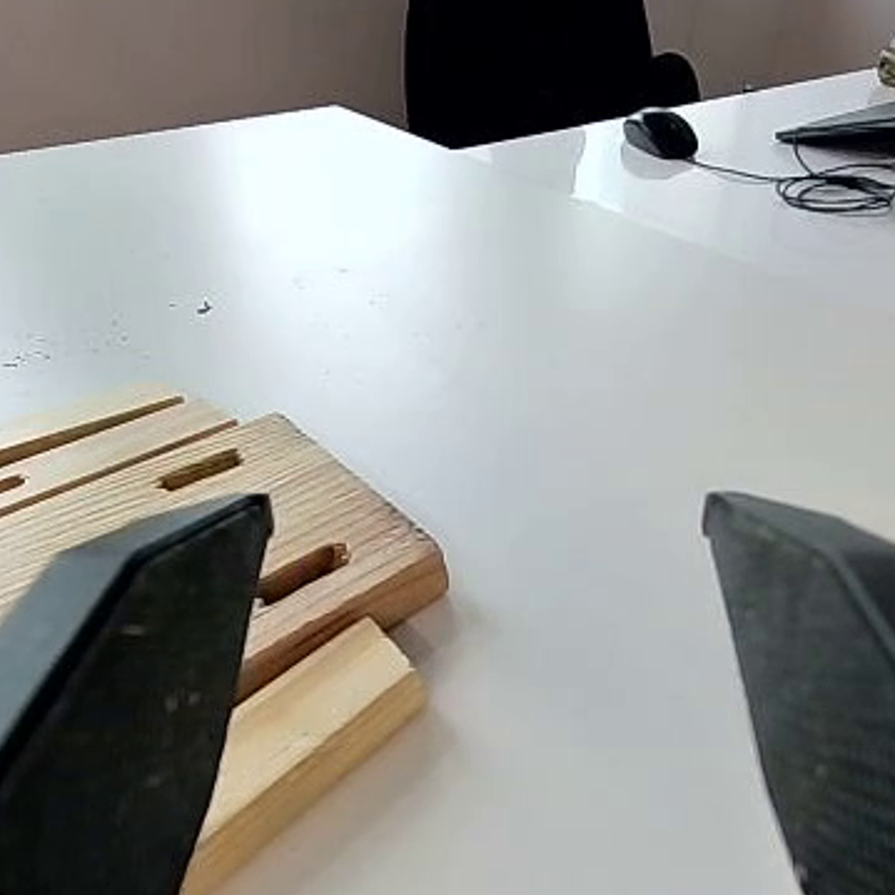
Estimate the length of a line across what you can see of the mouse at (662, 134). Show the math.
Physical span ≈ 7.9 cm
Edge pixels: (626, 134), (696, 134)
Span in pixels = 696 - 626 = 70 px
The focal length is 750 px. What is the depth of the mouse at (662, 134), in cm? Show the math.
Distance = focal length * physical span / span in pixels = 750 * 7.9 / 70 = 84.6 cm
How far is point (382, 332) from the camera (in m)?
0.490
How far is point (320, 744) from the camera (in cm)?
23.1
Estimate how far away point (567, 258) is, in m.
0.592
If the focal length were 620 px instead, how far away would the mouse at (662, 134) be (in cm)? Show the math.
Distance = focal length * physical span / span in pixels = 620 * 7.9 / 70 = 70.0 cm
